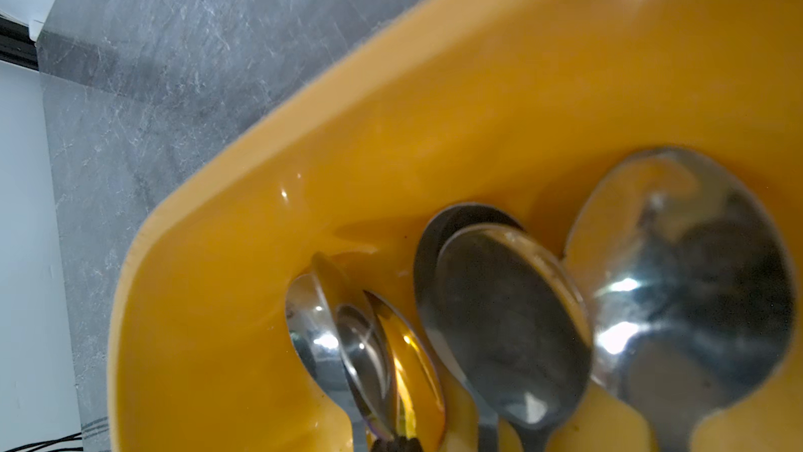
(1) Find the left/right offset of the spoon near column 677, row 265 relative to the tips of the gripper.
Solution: To be in line with the spoon near column 677, row 265, the fingertips should slide 52 millimeters to the right.
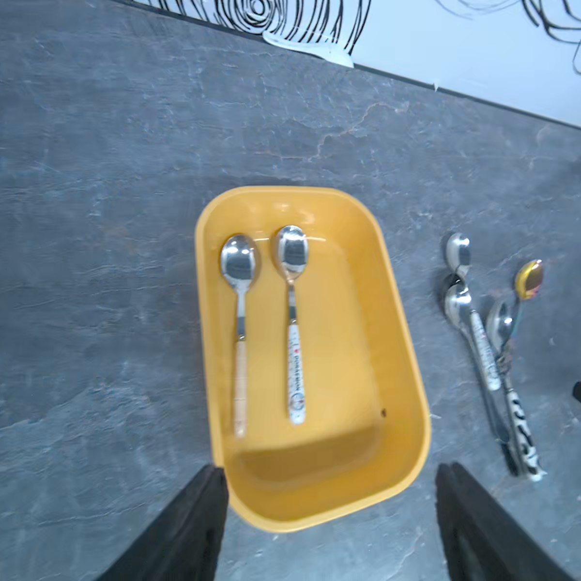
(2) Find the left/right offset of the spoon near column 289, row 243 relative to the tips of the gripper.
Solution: To be in line with the spoon near column 289, row 243, the fingertips should slide 39 millimeters to the left.
